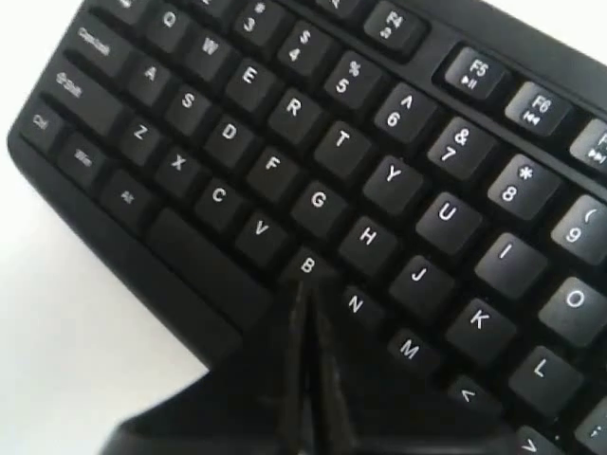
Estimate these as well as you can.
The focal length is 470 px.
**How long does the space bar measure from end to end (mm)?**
Roughly 48 millimeters at its longest.

